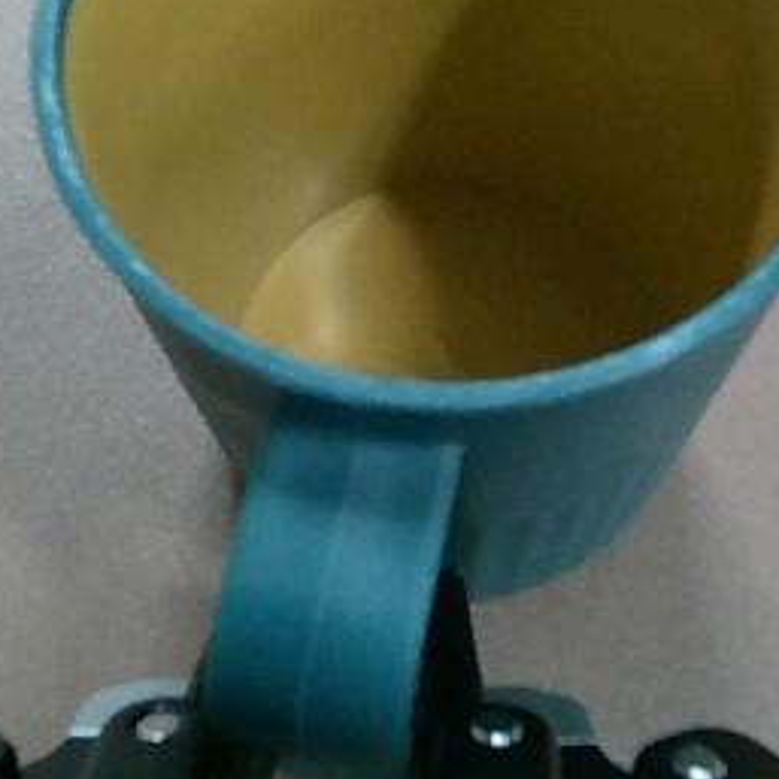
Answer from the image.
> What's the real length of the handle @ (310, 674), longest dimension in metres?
0.030 m
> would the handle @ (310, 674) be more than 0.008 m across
yep
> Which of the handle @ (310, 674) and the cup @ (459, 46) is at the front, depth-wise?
the handle
